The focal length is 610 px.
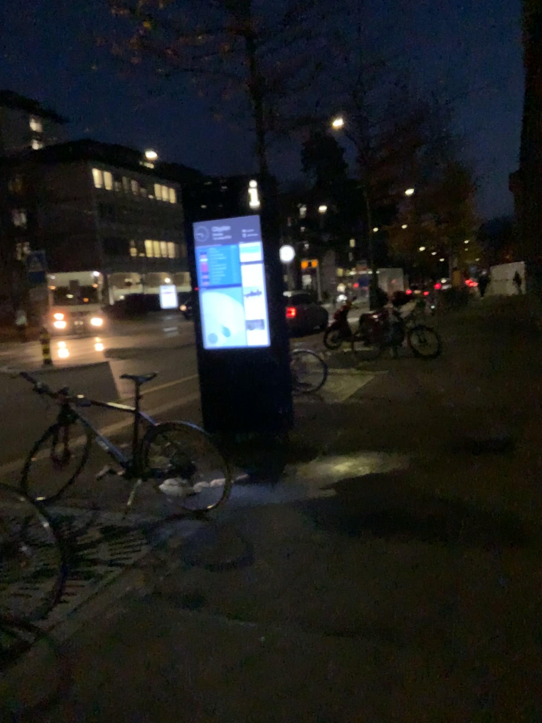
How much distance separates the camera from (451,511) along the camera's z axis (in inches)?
153

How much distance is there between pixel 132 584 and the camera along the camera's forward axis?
123 inches

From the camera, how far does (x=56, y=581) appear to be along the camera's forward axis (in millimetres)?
3176

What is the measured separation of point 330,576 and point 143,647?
1.01m

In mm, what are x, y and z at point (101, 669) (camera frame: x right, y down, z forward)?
(-674, 1265, 2428)

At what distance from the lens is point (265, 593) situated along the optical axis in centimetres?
296

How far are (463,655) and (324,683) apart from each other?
57cm

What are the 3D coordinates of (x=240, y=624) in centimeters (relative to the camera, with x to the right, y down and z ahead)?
(-13, 120, 269)

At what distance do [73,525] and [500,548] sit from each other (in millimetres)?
2598

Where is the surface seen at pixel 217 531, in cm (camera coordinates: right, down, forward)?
(-33, 110, 376)

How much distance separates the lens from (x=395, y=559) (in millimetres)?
3262

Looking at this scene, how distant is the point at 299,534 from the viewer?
12.0 feet

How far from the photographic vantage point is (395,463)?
16.2 feet

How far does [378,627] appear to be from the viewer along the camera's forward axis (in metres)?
2.62

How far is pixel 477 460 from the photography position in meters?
4.88
